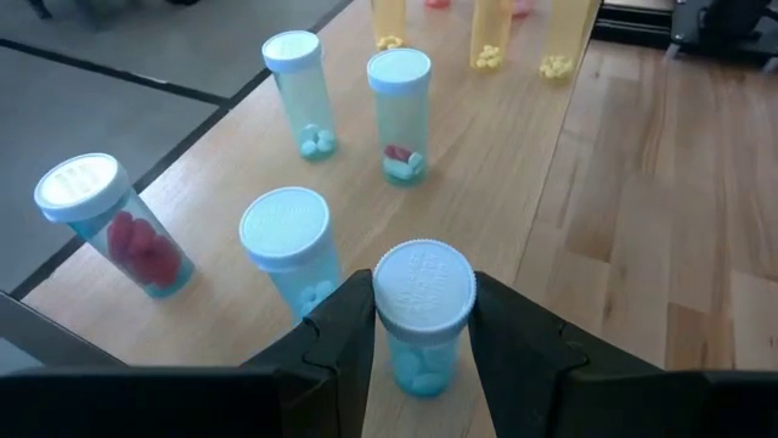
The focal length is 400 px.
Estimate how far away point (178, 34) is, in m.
2.498
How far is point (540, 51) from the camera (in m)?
0.269
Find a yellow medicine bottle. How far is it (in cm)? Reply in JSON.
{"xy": [484, 52], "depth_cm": 25.6}
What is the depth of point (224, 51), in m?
2.318
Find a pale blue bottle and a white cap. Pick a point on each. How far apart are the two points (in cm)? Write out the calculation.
Pale blue bottle: pixel (285, 231), depth ≈ 10.9 cm
White cap: pixel (422, 275), depth ≈ 9.8 cm
Offset across the image ≈ 3.9 cm
Depth offset = 10.9 − 9.8 = 1.1 cm
Total distance = √(offset across the image² + depth offset²) = √(3.9² + 1.1²) = 4.1 cm
